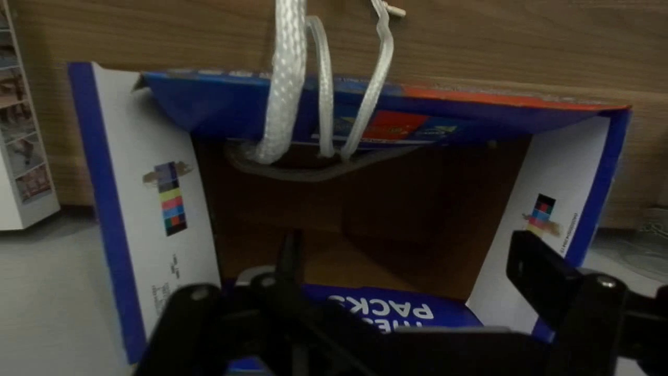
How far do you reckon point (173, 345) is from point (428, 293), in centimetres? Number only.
26.2
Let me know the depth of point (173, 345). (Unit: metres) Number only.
0.088
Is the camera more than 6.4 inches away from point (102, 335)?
Yes
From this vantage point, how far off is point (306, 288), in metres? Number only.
0.296
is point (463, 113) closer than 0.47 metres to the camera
Yes
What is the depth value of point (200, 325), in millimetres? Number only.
94
